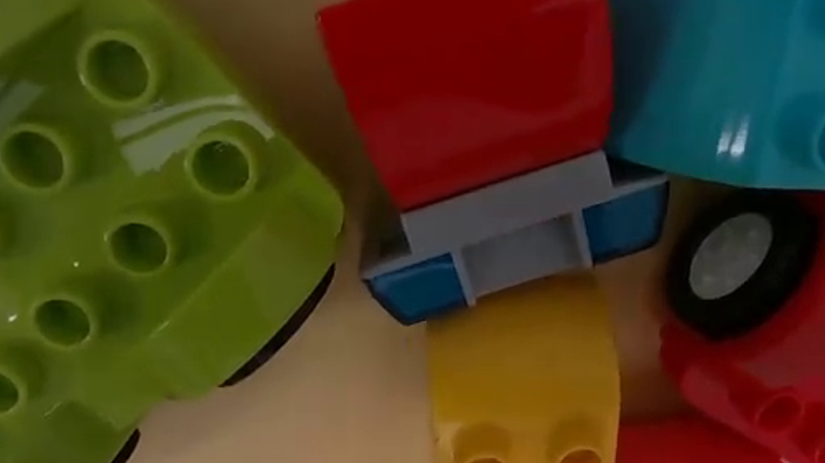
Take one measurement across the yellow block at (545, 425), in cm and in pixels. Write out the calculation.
Actual size ≈ 3.1 cm
Edge pixels: (434, 433), (618, 421)
Size in the image = √((618 − 434)² + (433 − 421)²) = 184 px
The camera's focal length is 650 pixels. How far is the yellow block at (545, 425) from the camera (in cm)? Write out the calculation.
Depth = focal length × actual size / size in the image = 650 × 3.1 / 184 = 11.0 cm
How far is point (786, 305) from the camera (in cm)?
9.8
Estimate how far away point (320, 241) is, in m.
0.092
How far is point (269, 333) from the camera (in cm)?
9.2
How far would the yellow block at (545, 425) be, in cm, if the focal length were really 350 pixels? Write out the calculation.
Depth = focal length × actual size / size in the image = 350 × 3.1 / 184 = 5.9 cm
